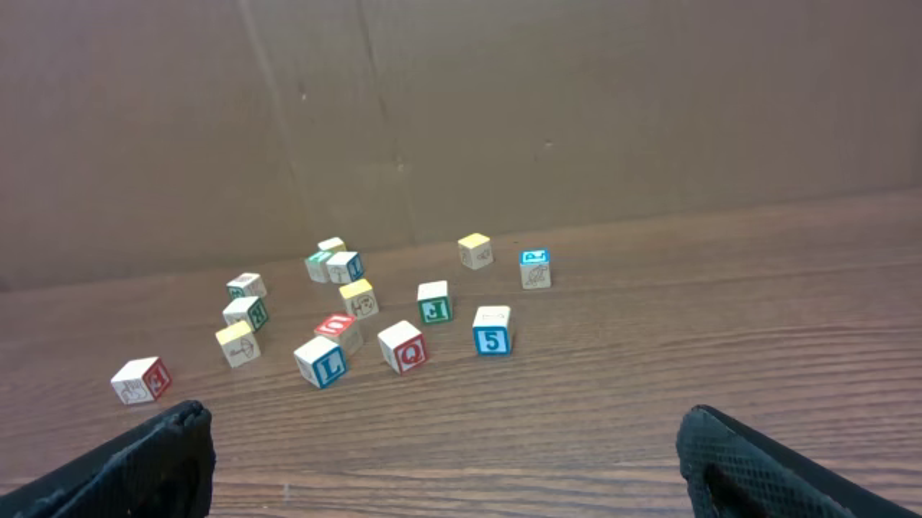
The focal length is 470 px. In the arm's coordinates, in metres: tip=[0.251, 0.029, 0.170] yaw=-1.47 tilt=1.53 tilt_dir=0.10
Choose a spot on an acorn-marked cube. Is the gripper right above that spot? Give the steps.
Acorn-marked cube: pixel (141, 380)
Going straight down, the gripper lands: below the image
Offset right in the image ~ -0.320 m
Offset up in the image ~ 0.255 m
Image right, in the arm's axes = (cos(yaw), sin(yaw)) = (cos(-1.47), sin(-1.47)) = (0.101, -0.995)
Image up, in the arm's axes = (-sin(yaw), cos(yaw)) = (0.995, 0.101)
Move = offset right * image right + offset up * image up = -0.320 * (0.101, -0.995) + 0.255 * (0.995, 0.101) = (0.221, 0.344) m
New position = tip + move = (0.251, 0.029) + (0.221, 0.344) = (0.472, 0.373) m
Distance to move = sqrt(0.221**2 + 0.344**2) = 0.409 m
Lined up (within 0.02 m)? 0.409 >= 0.02, so no
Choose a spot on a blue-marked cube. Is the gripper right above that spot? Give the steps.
Blue-marked cube: pixel (494, 331)
Going straight down, the gripper lands: below the image
Offset right in the image ~ 0.003 m
Offset up in the image ~ 0.255 m
Image right, in the arm's axes = (cos(yaw), sin(yaw)) = (cos(-1.47), sin(-1.47)) = (0.101, -0.995)
Image up, in the arm's axes = (-sin(yaw), cos(yaw)) = (0.995, 0.101)
Move = offset right * image right + offset up * image up = 0.003 * (0.101, -0.995) + 0.255 * (0.995, 0.101) = (0.254, 0.023) m
New position = tip + move = (0.251, 0.029) + (0.254, 0.023) = (0.505, 0.052) m
Distance to move = sqrt(0.254**2 + 0.023**2) = 0.255 m
Lined up (within 0.02 m)? 0.255 >= 0.02, so no
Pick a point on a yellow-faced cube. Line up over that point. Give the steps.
Yellow-faced cube: pixel (360, 301)
Going straight down, the gripper lands: below the image
Offset right in the image ~ -0.133 m
Offset up in the image ~ 0.347 m
Image right, in the arm's axes = (cos(yaw), sin(yaw)) = (cos(-1.47), sin(-1.47)) = (0.101, -0.995)
Image up, in the arm's axes = (-sin(yaw), cos(yaw)) = (0.995, 0.101)
Move = offset right * image right + offset up * image up = -0.133 * (0.101, -0.995) + 0.347 * (0.995, 0.101) = (0.332, 0.167) m
New position = tip + move = (0.251, 0.029) + (0.332, 0.167) = (0.583, 0.196) m
Distance to move = sqrt(0.332**2 + 0.167**2) = 0.372 m
Already lined up (within 0.02 m)? 0.372 >= 0.02, so no
